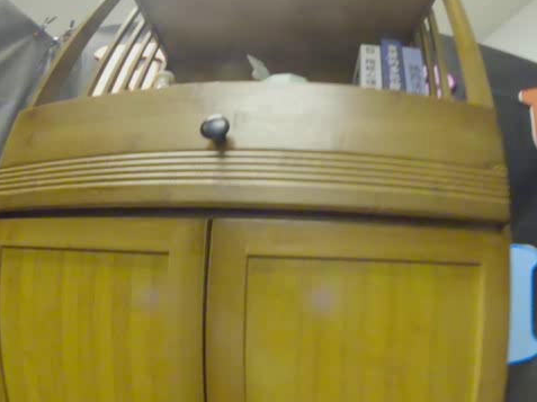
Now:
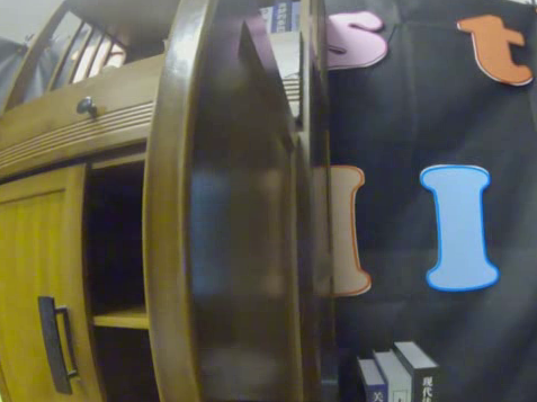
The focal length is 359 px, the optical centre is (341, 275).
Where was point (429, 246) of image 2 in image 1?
hidden
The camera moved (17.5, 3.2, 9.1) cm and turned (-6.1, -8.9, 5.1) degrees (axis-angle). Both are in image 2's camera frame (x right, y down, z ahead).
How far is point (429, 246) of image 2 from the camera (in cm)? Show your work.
Same point in image 1: hidden, so can't triangulate
Estimated depth ≈ 76.7 cm
